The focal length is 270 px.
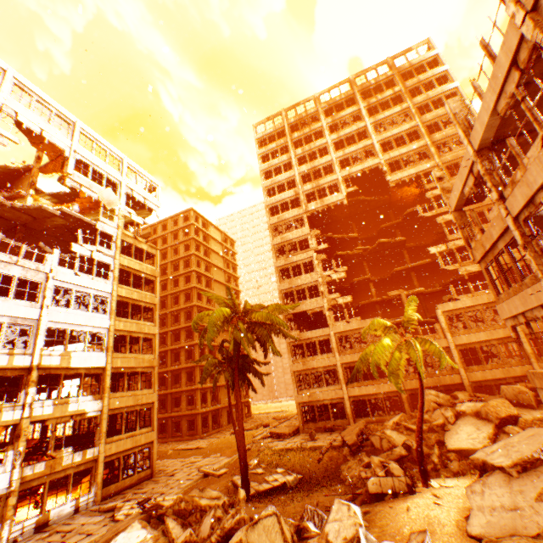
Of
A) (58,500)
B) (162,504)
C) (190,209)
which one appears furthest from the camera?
(190,209)

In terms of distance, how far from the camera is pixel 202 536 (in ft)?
27.6

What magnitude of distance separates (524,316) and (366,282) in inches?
935

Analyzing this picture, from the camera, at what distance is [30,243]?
25.6 metres

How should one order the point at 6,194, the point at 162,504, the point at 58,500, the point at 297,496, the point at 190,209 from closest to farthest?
1. the point at 162,504
2. the point at 297,496
3. the point at 58,500
4. the point at 6,194
5. the point at 190,209

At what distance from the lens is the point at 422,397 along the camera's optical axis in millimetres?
14250

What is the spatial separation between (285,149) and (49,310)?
113 ft

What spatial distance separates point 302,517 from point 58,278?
68.4 ft

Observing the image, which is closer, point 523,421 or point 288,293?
point 523,421

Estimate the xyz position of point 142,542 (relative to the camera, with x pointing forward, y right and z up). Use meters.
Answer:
(8.55, -4.08, -8.54)

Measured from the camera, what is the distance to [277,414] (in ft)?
155

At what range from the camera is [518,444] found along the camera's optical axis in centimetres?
1032

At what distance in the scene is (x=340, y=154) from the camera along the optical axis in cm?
3412

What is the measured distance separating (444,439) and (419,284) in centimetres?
2647

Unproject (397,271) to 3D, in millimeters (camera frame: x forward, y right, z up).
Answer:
(32469, 15068, 51)

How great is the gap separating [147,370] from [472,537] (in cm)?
2378

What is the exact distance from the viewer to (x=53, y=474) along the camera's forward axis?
1633cm

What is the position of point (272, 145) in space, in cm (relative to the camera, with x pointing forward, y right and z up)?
(3912, 18, 1816)

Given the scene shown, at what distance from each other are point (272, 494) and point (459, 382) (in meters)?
17.7

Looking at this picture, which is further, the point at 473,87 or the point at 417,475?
the point at 417,475

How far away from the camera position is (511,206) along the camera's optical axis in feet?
31.8

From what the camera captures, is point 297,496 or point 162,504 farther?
point 297,496

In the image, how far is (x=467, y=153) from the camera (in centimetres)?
1172
